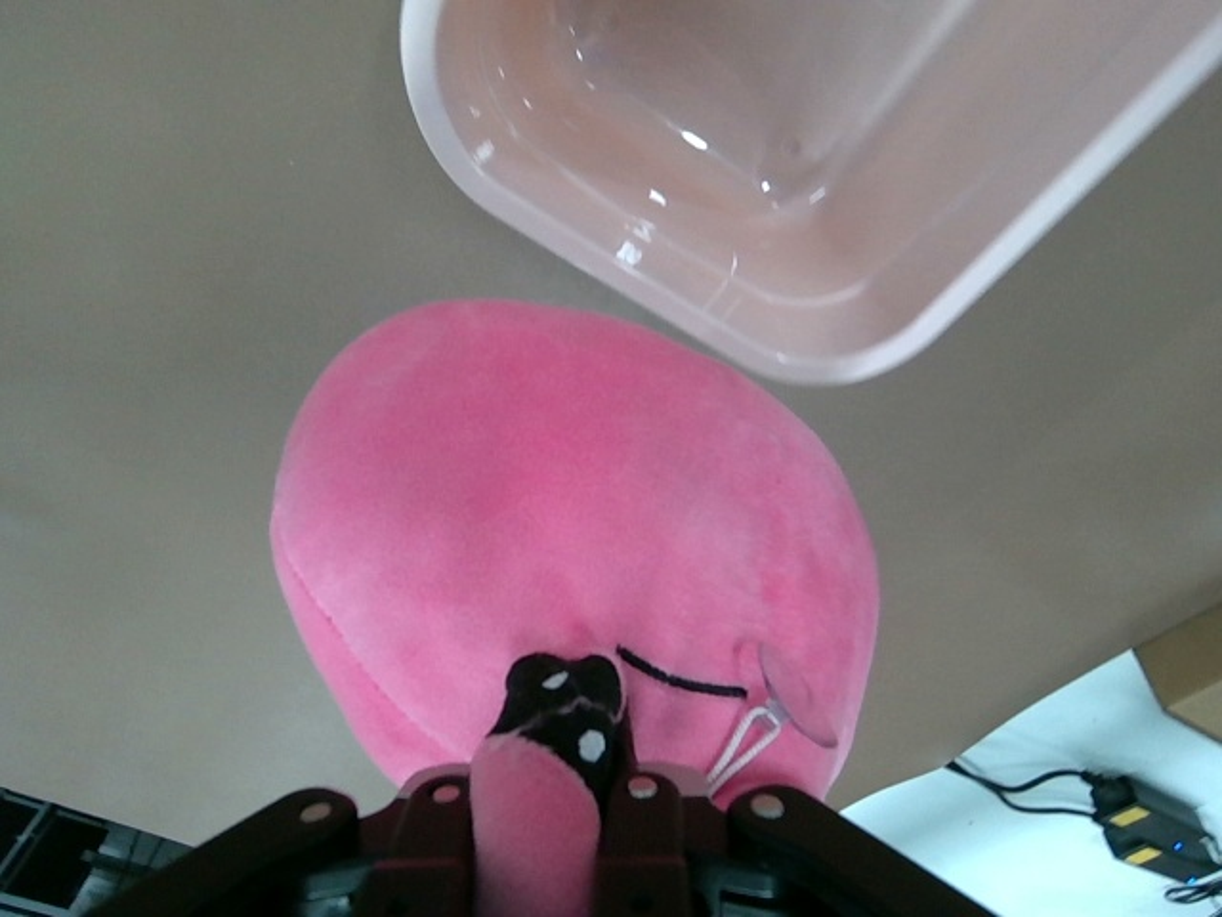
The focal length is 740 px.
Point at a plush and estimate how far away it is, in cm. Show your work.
Location: (516, 482)
Edges: (274, 498), (874, 642)
Span in the image = √((874 - 274)² + (642 - 498)²) = 617 px
Real span ≈ 17.2 cm
Distance = focal length · real span / span in the image = 740 · 17.2 / 617 = 20.6 cm
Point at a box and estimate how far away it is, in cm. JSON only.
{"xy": [1180, 660], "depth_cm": 57.4}
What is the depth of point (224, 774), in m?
0.859
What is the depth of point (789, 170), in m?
0.398
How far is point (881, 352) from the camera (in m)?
0.303
